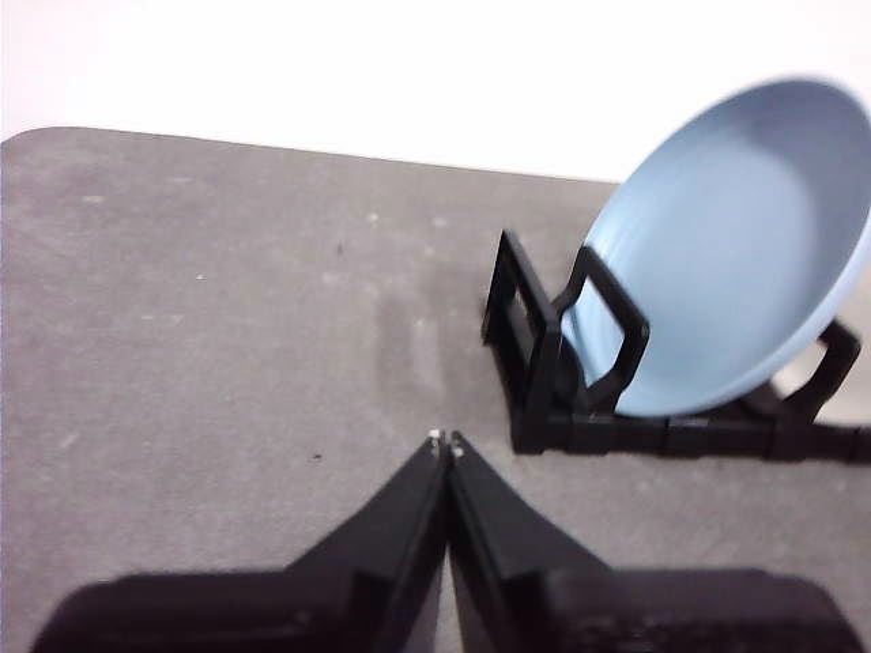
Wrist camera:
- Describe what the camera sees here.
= A light blue round dish leans in a black rack on the right, with part of a pale object behind it. The rest of the view is mostly an empty, slightly marked surface against a bright white background. Two dark gripper fingers reach in from the bottom edge.
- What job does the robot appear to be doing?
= It seems to be putting dishes into a rack or taking them out, though the photo doesn't show which.
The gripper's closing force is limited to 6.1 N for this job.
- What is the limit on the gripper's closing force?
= 6.1 N
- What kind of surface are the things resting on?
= They rest on a flat, grey-brown surface with a few small specks and marks.
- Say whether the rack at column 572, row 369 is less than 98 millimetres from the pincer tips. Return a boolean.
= False
